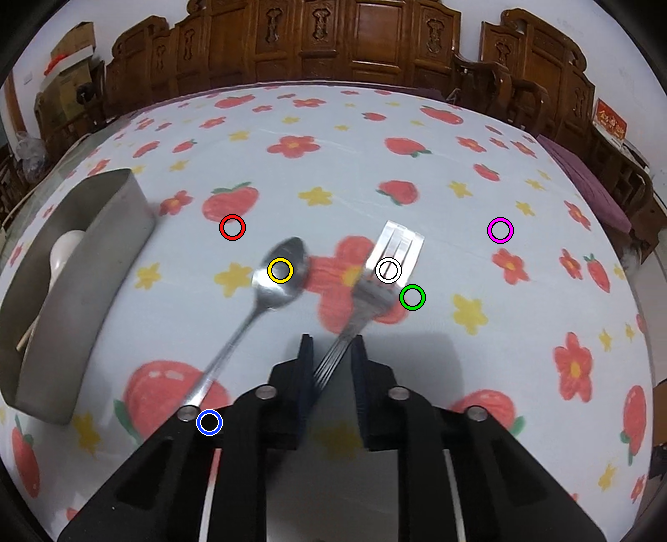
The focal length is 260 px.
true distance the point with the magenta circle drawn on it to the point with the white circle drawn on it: 12.3 cm
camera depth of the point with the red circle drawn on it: 17.9 cm
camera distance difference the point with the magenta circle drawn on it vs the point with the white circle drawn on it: 3.4 cm
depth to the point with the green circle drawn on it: 14.8 cm
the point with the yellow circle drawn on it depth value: 13.6 cm
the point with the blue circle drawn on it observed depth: 6.6 cm
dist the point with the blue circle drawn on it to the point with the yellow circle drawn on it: 8.7 cm
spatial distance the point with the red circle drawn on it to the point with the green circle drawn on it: 13.5 cm
